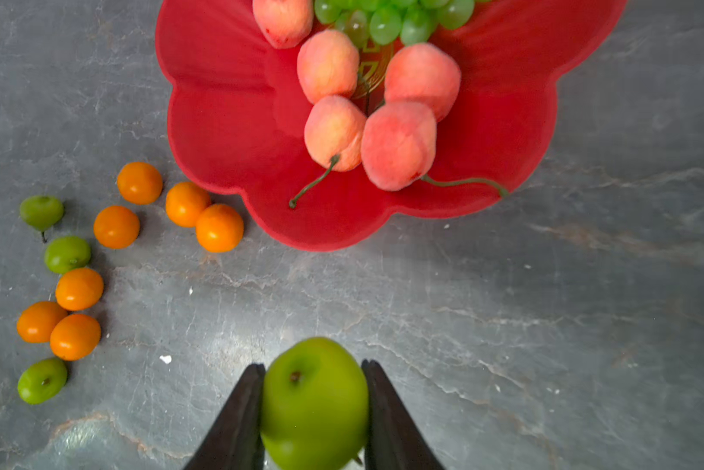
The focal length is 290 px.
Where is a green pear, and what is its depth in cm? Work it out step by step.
Pixel: (316, 395)
Endpoints: (261, 404), (368, 404)
Apparent size = 368 − 261 = 107 px
Real size ≈ 2.8 cm
Depth = focal length × real size ÷ apparent size = 290 × 2.8 ÷ 107 = 7.6 cm
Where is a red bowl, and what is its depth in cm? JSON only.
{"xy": [238, 109], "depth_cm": 21.2}
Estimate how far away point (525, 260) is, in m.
0.167
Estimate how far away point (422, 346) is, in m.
0.178
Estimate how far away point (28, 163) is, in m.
0.310
